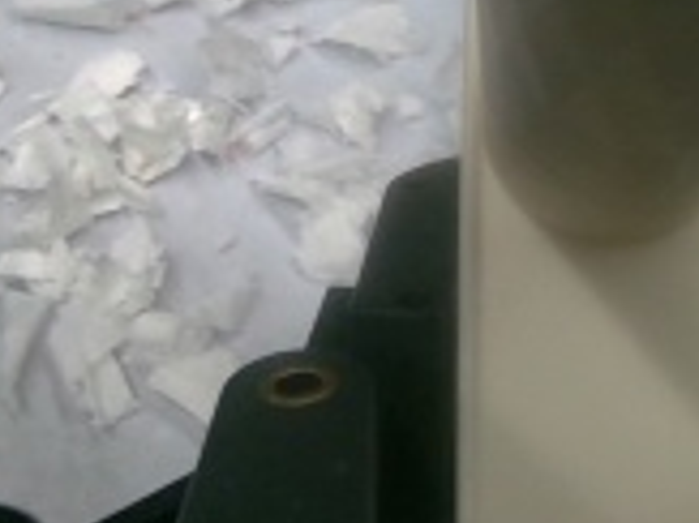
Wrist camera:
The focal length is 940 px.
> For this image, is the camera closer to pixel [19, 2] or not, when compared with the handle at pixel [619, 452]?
No.
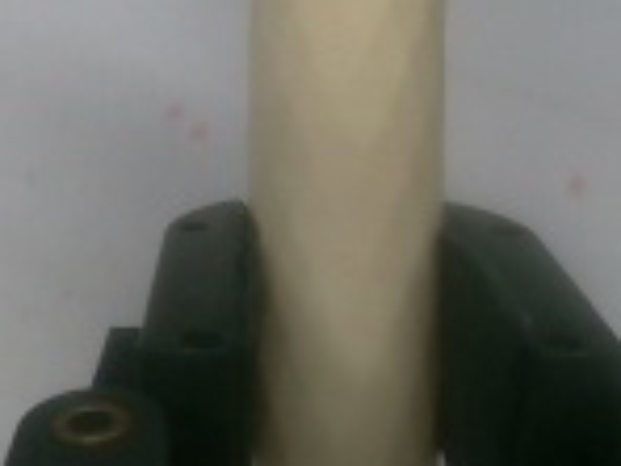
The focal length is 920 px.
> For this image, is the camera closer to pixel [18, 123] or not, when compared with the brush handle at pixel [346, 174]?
No.
